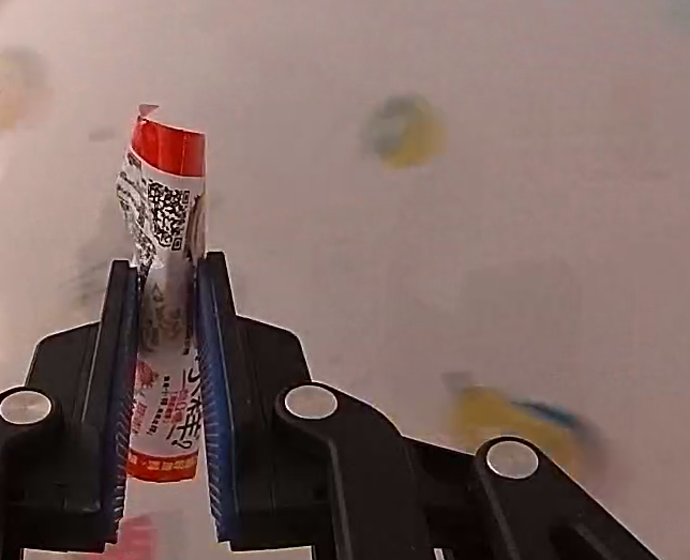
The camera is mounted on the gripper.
Of the point at (220, 1) and the point at (192, 361), the camera is closer to the point at (192, 361).
From where the picture was taken, the point at (475, 444) is about 224 mm away.
In this image, the depth of the point at (663, 278) is roughly 210 mm.
From the viewpoint of this photo, the point at (405, 375) is 232 mm away.
